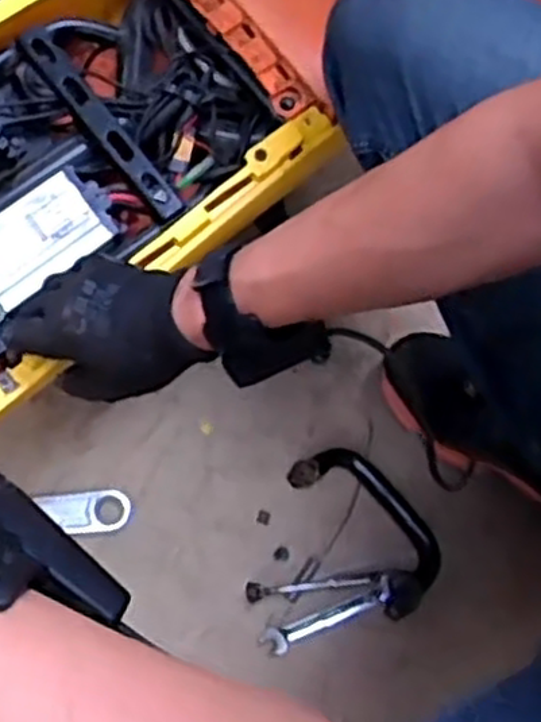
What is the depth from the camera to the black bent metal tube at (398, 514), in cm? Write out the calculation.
Edge pixels: (301, 459), (413, 610)
True size parallel to the image plane: about 16.4 cm
Size in pixels = sqrt((413 - 301)^2 + (610 - 459)^2) = 188 px
Focal length: about 900 px
Depth = focal length * true size / size in pixels = 900 * 16.4 / 188 = 78.5 cm
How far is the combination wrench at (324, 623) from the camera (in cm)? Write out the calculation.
Edge pixels: (267, 646), (383, 589)
True size parallel to the image plane: about 10.9 cm
Size in pixels = sqrt((383 - 267)^2 + (646 - 589)^2) = 129 px
Depth = focal length * true size / size in pixels = 900 * 10.9 / 129 = 76.0 cm
